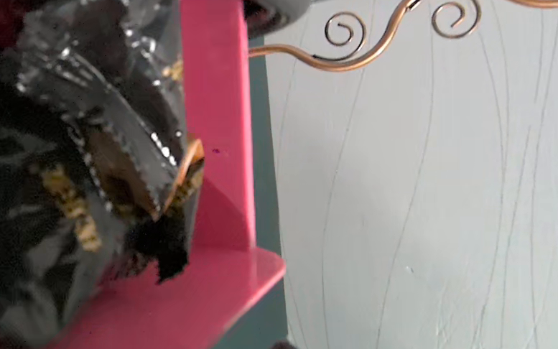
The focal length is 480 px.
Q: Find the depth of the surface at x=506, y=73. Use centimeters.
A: roughly 74.5 centimeters
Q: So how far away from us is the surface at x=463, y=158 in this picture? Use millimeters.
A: roughly 749 millimeters
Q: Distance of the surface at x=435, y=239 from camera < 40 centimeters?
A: nope
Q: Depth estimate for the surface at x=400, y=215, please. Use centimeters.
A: roughly 75.8 centimeters
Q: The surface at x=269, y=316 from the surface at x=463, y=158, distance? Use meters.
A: roughly 0.318 meters
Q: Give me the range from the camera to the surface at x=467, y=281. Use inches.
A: roughly 29.3 inches
